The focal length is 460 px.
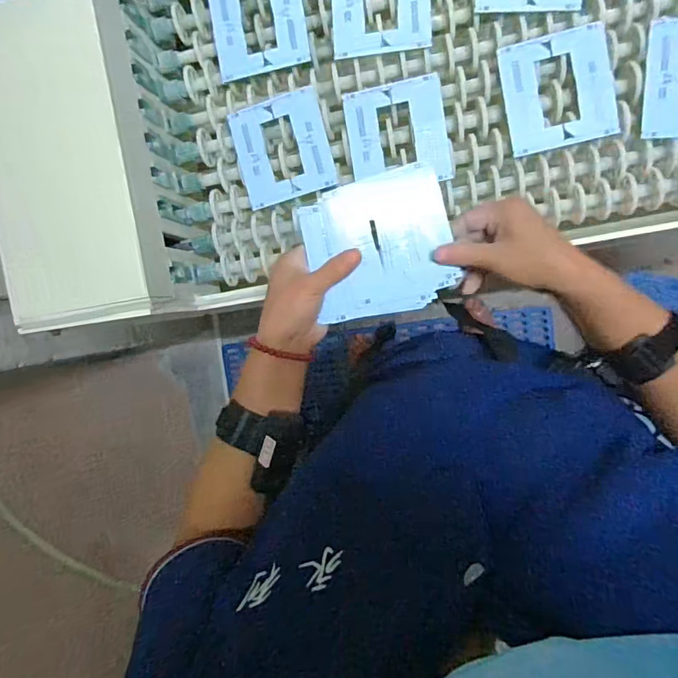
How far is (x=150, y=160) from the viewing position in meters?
0.492

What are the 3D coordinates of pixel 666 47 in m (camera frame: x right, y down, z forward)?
(0.315, -0.279, 0.445)

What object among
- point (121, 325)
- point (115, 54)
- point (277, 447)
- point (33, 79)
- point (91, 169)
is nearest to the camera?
point (277, 447)

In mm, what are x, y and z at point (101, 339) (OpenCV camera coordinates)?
(-517, 2, 1010)

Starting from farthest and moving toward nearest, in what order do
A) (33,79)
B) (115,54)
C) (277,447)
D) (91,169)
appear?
(91,169) → (33,79) → (115,54) → (277,447)

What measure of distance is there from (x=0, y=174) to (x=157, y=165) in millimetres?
158

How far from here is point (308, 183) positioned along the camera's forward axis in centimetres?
50.7

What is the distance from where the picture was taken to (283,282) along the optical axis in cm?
42.8

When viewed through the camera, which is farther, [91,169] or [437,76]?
[91,169]

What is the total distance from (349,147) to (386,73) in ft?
0.285

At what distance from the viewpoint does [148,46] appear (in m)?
0.522

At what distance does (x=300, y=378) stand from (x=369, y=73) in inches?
13.20

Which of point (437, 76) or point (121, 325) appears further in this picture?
point (121, 325)

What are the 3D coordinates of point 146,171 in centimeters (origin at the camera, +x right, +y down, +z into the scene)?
(-20.1, -17.5, 48.4)

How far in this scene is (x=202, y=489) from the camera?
1.296 feet

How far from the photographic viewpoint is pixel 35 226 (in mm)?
524

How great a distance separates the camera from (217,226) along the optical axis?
21.41 inches

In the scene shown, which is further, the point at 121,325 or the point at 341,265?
the point at 121,325

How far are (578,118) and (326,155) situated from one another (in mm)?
256

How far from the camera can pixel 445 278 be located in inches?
16.66

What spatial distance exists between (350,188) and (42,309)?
0.369 meters

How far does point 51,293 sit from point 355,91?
0.411 m

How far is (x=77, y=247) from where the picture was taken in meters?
0.579
